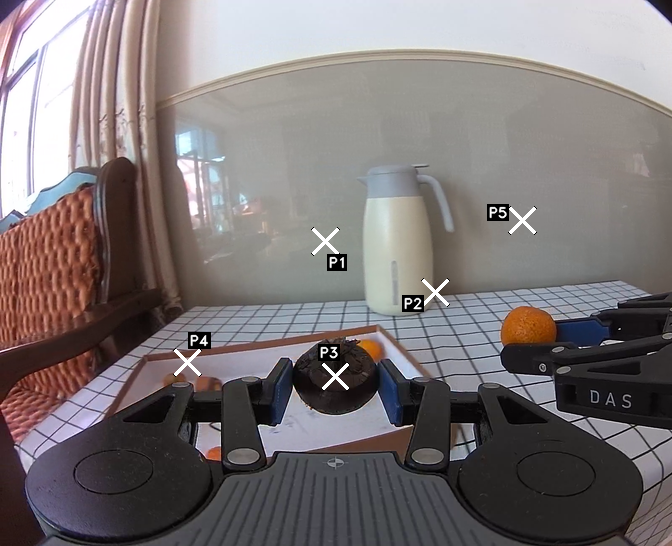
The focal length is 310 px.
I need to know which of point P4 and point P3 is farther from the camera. point P4
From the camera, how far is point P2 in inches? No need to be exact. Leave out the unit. 28
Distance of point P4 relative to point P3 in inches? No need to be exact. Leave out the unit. 13
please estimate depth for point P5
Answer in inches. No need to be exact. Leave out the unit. 25
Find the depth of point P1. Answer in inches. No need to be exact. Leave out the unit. 28
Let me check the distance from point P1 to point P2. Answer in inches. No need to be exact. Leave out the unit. 11
